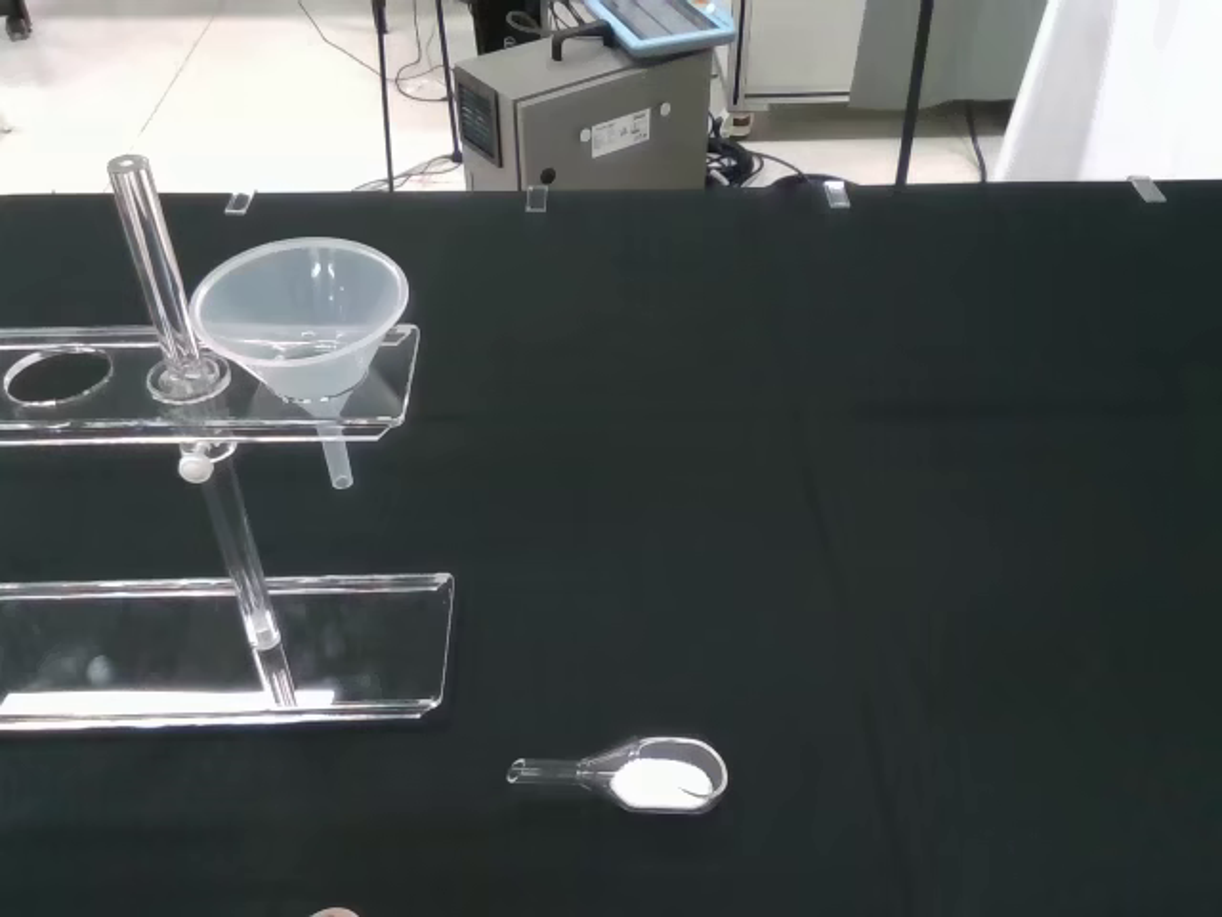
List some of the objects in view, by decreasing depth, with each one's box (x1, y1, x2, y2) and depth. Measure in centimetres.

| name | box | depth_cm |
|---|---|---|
| gray metal box | [454, 38, 712, 191] | 184.4 |
| clear acrylic rack | [0, 157, 454, 732] | 64.0 |
| clear scoop | [506, 737, 727, 814] | 56.8 |
| clear glass tube | [200, 457, 281, 650] | 56.6 |
| white powder | [611, 758, 714, 812] | 56.6 |
| clear scoop | [191, 239, 409, 487] | 53.4 |
| clear glass tube | [109, 155, 200, 373] | 49.0 |

